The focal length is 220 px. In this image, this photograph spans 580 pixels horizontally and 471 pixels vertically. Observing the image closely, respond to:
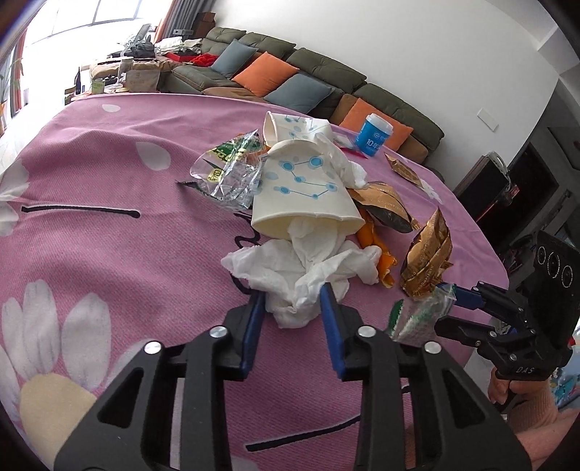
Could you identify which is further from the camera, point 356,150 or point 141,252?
point 356,150

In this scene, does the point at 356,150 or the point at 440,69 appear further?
the point at 440,69

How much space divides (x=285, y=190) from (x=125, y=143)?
0.141 metres

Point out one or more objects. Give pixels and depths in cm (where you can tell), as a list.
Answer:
- crumpled tissue [305, 268]: 13.4 cm
- paper cup [305, 196]

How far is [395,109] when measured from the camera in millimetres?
1240

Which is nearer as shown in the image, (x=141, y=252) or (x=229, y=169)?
(x=141, y=252)

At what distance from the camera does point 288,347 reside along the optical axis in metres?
0.104

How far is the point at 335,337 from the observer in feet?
0.253

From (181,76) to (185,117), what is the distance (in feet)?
6.291

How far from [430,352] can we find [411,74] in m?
1.827

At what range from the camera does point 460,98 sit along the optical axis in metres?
1.021

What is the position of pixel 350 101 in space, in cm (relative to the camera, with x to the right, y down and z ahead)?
(39.3, -89.5, 128.8)

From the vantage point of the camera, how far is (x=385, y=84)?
51.07 inches

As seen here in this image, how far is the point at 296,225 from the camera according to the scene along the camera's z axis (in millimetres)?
141

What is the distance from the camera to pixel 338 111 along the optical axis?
53.11 inches

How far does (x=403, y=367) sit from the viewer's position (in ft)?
0.202

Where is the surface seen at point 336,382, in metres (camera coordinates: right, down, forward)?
(0.023, 0.079, 0.099)

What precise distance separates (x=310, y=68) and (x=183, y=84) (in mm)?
1057
